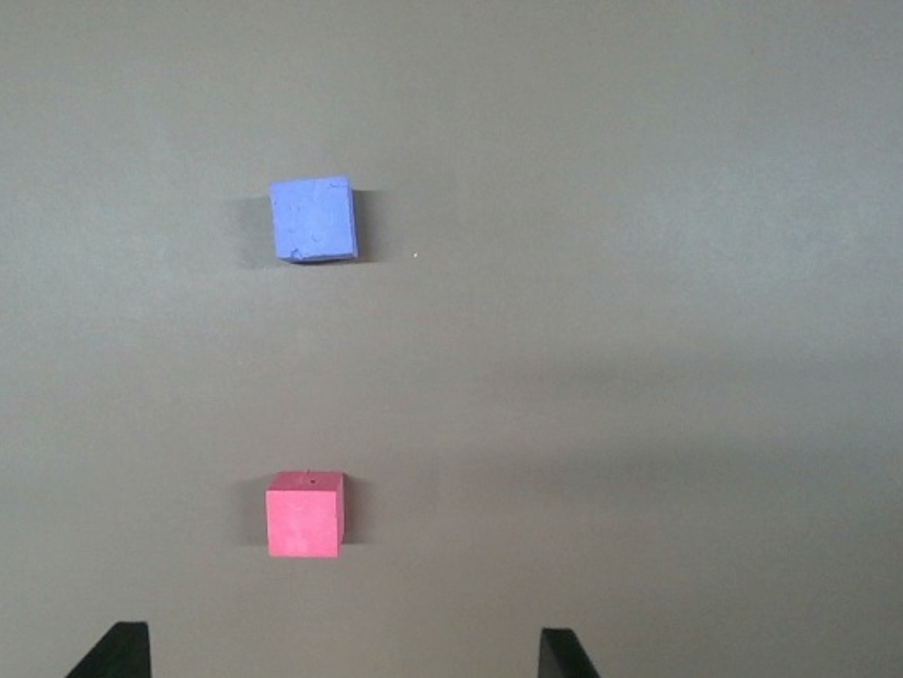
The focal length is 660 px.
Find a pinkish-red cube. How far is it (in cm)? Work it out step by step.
Position in the image: (305, 517)
Opposite edges: (305, 471), (305, 557)
Apparent size = 557 − 471 = 86 px
Real size ≈ 7.7 cm
Depth = focal length × real size / apparent size = 660 × 7.7 / 86 = 59.1 cm
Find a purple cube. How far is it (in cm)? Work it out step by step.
Position in the image: (310, 220)
Opposite edges: (310, 177), (317, 262)
Apparent size = √((317 − 310)² + (262 − 177)²) = 85 px
Real size ≈ 6.5 cm
Depth = focal length × real size / apparent size = 660 × 6.5 / 85 = 50.5 cm
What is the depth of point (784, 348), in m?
0.583
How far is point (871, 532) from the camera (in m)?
0.611
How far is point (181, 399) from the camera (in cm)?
60.3
